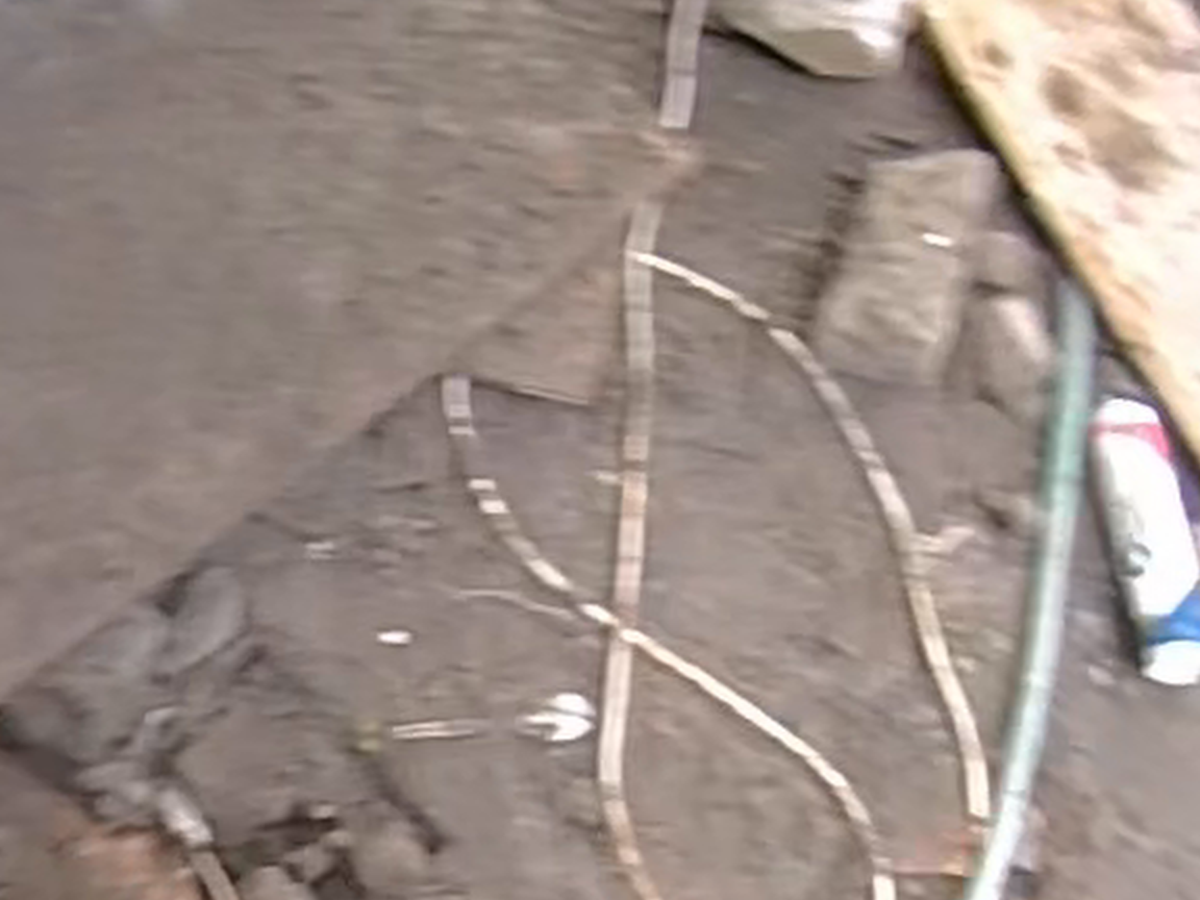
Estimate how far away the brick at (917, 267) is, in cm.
129.8
